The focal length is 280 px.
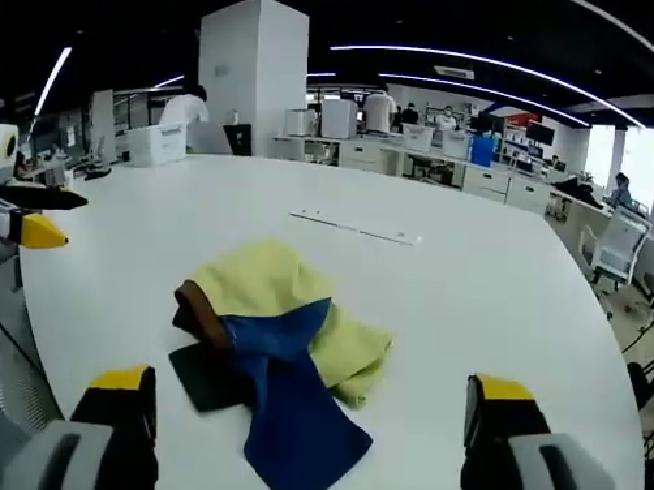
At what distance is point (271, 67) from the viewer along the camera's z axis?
251.9cm

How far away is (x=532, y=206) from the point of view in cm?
182.5

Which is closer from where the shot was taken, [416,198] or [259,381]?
[259,381]

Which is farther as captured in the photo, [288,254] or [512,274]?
[512,274]

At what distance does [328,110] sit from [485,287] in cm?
237.0

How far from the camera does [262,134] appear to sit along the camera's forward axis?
274.3 cm

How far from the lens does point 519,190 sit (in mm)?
1840

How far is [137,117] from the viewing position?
4.640 m

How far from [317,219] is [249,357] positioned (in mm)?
418

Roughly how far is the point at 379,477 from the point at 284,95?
11.000 ft

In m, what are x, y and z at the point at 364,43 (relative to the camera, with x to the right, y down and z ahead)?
(0.741, -3.658, 3.982)

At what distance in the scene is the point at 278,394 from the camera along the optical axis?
210 millimetres

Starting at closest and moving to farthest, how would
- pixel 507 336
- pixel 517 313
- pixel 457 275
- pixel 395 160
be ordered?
pixel 507 336
pixel 517 313
pixel 457 275
pixel 395 160

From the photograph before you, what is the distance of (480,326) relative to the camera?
313 millimetres

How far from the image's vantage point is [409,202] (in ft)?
2.545

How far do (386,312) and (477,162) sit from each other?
2.275 meters

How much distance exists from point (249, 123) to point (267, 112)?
0.796ft

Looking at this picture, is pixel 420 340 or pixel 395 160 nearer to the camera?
pixel 420 340

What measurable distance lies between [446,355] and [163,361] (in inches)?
12.08

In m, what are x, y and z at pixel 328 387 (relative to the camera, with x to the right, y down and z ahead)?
(0.003, 0.128, 0.224)

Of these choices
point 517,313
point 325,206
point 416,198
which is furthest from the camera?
point 416,198

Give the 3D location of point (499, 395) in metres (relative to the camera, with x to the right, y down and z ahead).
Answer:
(0.062, 0.053, 0.072)

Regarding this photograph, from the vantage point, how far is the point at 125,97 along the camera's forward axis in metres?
4.262
